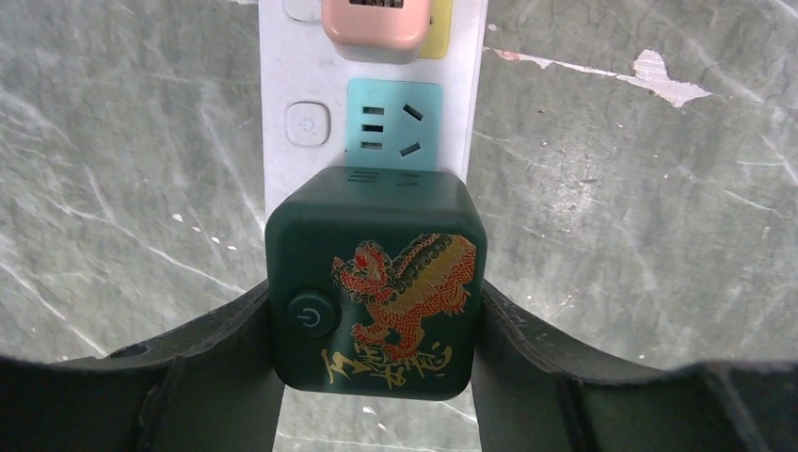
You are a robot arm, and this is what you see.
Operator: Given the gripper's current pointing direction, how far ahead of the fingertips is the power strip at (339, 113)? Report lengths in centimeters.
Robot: 4.4 centimeters more.
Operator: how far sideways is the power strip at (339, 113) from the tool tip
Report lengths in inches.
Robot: Roughly 0.6 inches left for the power strip at (339, 113).
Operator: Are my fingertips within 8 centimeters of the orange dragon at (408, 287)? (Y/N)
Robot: Y
